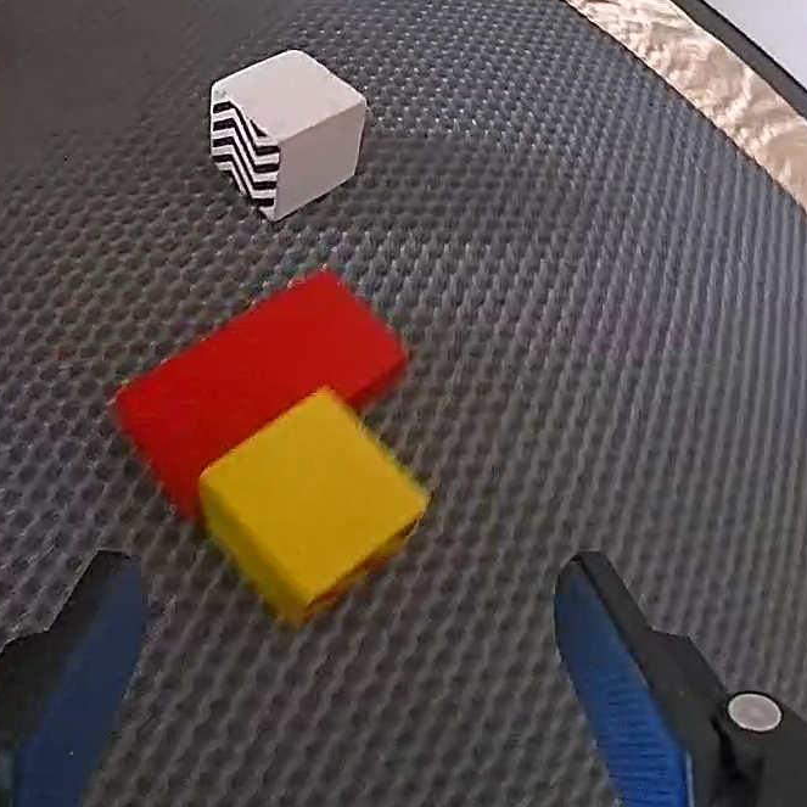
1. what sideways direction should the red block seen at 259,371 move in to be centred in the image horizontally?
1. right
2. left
1. right
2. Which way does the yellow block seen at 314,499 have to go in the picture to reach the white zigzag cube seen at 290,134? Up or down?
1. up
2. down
1. up
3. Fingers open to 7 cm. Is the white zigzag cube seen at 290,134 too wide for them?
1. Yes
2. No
2. No
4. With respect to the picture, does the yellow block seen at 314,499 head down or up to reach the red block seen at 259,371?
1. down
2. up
2. up
